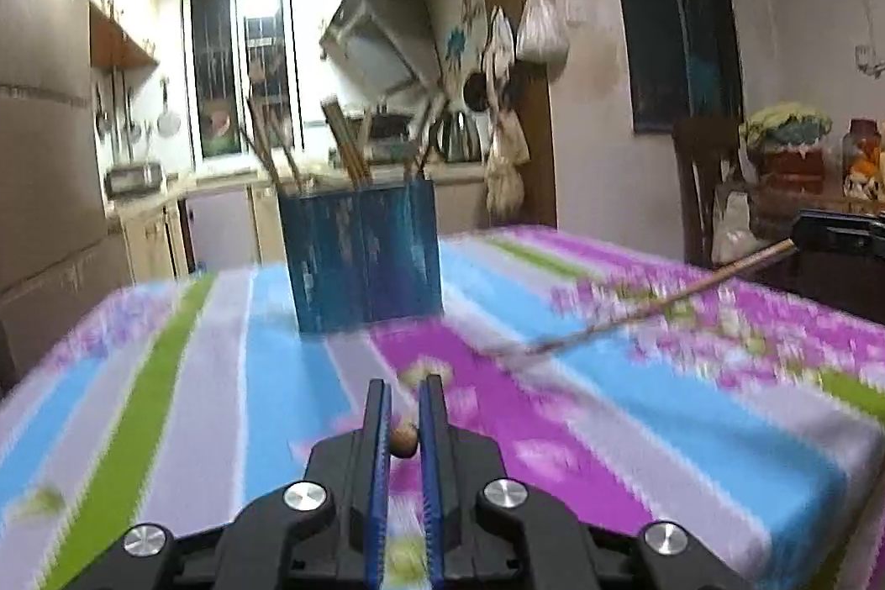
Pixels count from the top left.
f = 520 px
The span of the blue holder from edge to edge is one hundred forty-six millimetres.
Of the blue holder and the desk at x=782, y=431, the one nearer the lens is the desk.
